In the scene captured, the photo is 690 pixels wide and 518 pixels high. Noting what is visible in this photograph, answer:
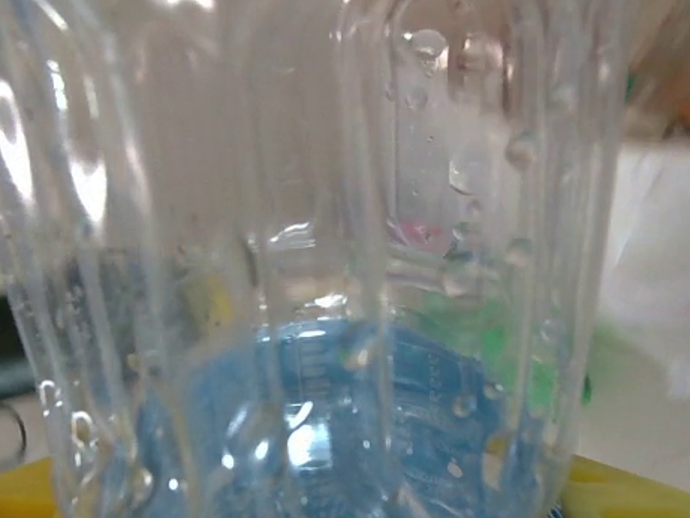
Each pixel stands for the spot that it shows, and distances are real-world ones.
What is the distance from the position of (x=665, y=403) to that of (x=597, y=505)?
14.59 inches

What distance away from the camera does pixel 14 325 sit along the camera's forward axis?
10.82 inches

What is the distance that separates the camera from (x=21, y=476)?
0.077m

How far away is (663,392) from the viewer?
392mm

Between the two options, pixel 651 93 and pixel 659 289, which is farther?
pixel 651 93

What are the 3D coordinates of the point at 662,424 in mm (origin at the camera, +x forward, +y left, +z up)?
(385, -206, -108)

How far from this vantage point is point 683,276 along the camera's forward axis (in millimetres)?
186

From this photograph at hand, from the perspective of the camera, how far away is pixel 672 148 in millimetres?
151

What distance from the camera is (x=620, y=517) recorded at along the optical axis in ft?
0.233

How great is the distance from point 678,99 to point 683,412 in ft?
0.649

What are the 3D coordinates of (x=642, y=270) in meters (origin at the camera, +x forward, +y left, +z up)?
(0.187, -0.094, -0.004)

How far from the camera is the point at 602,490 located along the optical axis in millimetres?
76

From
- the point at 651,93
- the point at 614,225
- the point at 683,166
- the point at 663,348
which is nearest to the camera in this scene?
the point at 683,166

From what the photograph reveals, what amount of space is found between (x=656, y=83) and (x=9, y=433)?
680 mm

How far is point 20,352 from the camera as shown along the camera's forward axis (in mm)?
271

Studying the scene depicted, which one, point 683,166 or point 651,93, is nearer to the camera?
point 683,166

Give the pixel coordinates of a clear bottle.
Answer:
(330, 202)

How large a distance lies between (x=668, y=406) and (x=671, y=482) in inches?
1.87
